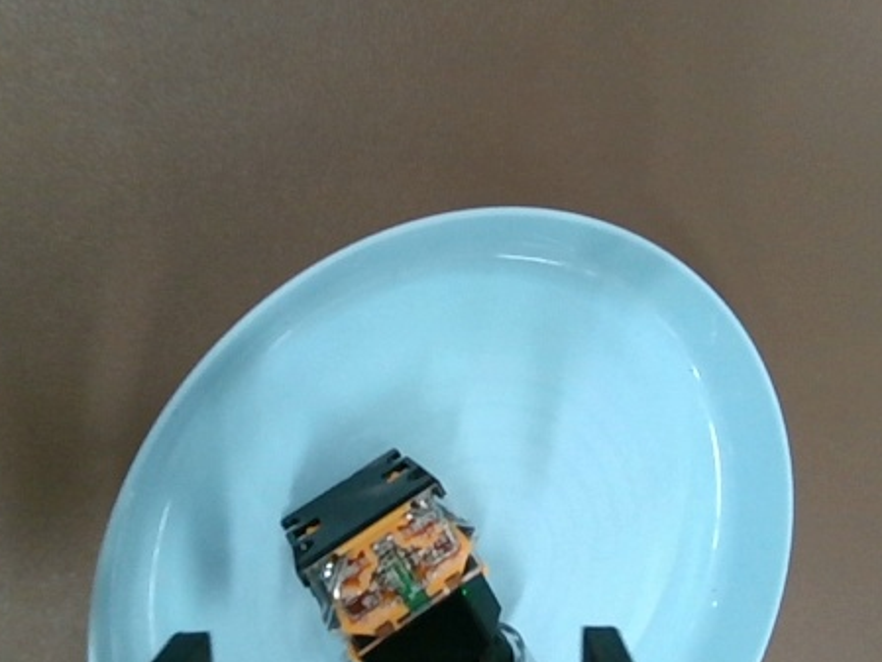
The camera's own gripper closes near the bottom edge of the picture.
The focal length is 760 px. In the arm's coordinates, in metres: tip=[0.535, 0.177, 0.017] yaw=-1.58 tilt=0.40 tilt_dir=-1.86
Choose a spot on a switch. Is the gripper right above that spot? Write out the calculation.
Switch: pixel (405, 586)
Spot straight below the gripper: (400, 657)
Offset right in the picture ≈ 0.001 m
Offset up in the picture ≈ 0.019 m
Picture right, in the arm's axes = (cos(yaw), sin(yaw)) = (cos(-1.58), sin(-1.58)) = (-0.009, -1.000)
Picture up, in the arm's axes = (-sin(yaw), cos(yaw)) = (1.000, -0.009)
Move = offset right × picture right + offset up × picture up = 0.001 × (-0.009, -1.000) + 0.019 × (1.000, -0.009) = (0.019, -0.001) m
New position = tip + move = (0.535, 0.177) + (0.019, -0.001) = (0.554, 0.176) m
Length of the move = √(0.019² + (-0.001)²) = 0.019 m
Lined up (within 0.02 m)? 0.019 < 0.02, so yes
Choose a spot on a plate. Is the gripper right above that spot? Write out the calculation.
Plate: pixel (600, 384)
Spot straight below the gripper: (400, 657)
Offset right in the picture ≈ 0.066 m
Offset up in the picture ≈ 0.050 m
Picture right, in the arm's axes = (cos(yaw), sin(yaw)) = (cos(-1.58), sin(-1.58)) = (-0.009, -1.000)
Picture up, in the arm's axes = (-sin(yaw), cos(yaw)) = (1.000, -0.009)
Move = offset right × picture right + offset up × picture up = 0.066 × (-0.009, -1.000) + 0.050 × (1.000, -0.009) = (0.049, -0.066) m
New position = tip + move = (0.535, 0.177) + (0.049, -0.066) = (0.584, 0.111) m
Length of the move = √(0.049² + (-0.066)²) = 0.082 m
Lined up (within 0.02 m)? 0.082 ≥ 0.02, so no
